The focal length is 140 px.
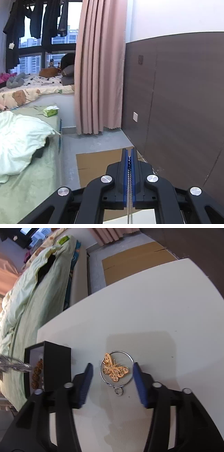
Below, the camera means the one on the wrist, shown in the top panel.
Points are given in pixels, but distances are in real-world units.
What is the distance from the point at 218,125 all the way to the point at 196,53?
440 millimetres

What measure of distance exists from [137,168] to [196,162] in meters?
0.848

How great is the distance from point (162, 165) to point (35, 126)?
103.7 cm

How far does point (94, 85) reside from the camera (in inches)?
62.28

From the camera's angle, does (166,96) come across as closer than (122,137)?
Yes

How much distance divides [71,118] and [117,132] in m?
0.665

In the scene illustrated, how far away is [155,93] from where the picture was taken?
1140 millimetres

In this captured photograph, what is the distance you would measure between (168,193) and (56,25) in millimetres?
2241

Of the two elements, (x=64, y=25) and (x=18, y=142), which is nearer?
(x=18, y=142)

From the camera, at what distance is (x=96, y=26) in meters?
1.358

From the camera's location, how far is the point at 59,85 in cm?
173.6

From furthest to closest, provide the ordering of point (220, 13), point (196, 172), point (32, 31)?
point (32, 31) > point (196, 172) > point (220, 13)

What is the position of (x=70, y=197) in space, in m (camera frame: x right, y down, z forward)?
(-0.025, 0.047, 0.066)

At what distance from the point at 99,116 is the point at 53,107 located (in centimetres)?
63.2

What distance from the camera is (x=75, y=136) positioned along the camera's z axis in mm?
1829

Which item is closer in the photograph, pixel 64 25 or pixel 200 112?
pixel 200 112

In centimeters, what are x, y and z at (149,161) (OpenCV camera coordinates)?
(36.7, 50.5, 130.6)

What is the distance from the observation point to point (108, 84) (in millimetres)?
1682

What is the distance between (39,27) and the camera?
5.079 feet

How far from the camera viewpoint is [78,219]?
0.048 m

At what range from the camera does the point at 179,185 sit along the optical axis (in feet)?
2.839

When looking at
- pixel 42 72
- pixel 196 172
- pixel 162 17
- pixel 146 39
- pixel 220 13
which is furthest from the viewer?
pixel 42 72

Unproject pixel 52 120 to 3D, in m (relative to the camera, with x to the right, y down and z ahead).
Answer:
(-0.562, 0.074, 1.218)
